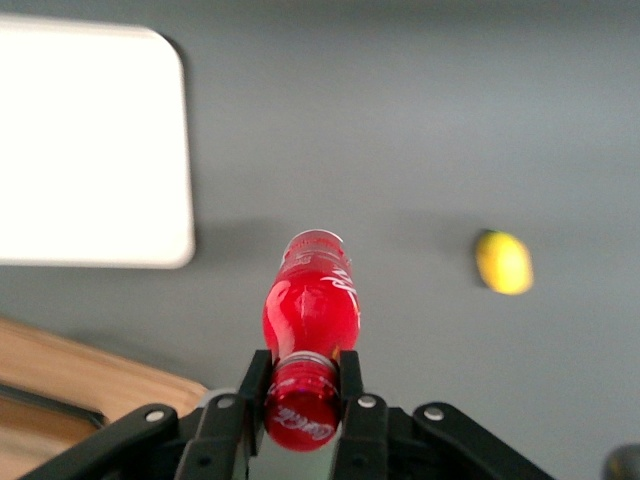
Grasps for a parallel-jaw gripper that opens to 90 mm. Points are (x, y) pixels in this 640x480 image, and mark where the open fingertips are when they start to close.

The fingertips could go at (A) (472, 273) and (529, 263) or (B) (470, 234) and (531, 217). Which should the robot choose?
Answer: A

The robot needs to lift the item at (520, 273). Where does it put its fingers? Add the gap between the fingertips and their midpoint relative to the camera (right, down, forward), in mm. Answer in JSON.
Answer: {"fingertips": [[471, 273], [530, 257]], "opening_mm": 80, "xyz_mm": [230, 32, 500]}

